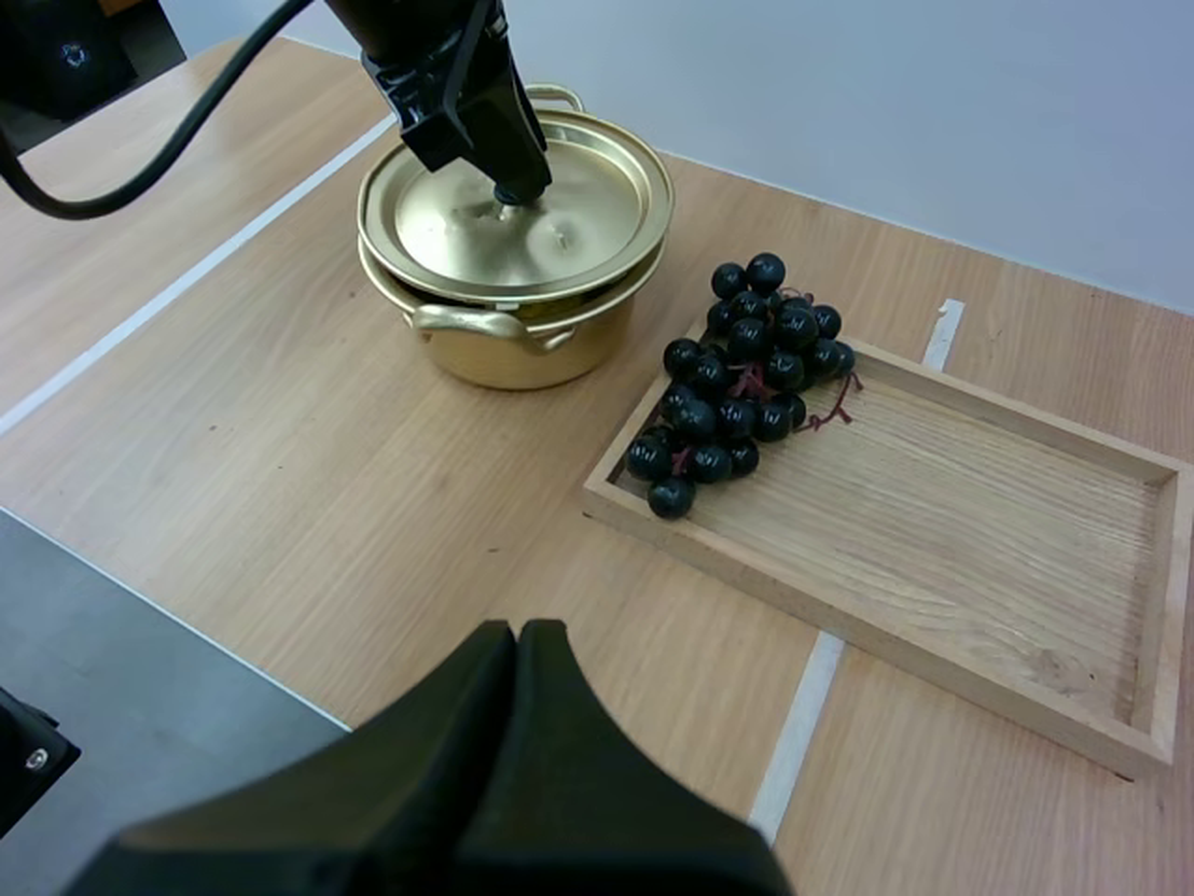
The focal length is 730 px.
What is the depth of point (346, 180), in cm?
53.0
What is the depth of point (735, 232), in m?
0.497
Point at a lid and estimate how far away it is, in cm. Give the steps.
Pixel: (437, 228)
Endpoints: (371, 251), (665, 172)
Size in the image = √((665 - 371)² + (251 - 172)²) = 304 px
Actual size ≈ 16.6 cm
Depth = focal length · actual size / size in the image = 730 · 16.6 / 304 = 39.9 cm
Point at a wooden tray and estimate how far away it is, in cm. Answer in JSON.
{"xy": [989, 542], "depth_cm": 34.7}
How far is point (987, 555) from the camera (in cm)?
34.3
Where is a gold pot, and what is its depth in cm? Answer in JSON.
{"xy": [487, 331], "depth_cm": 32.0}
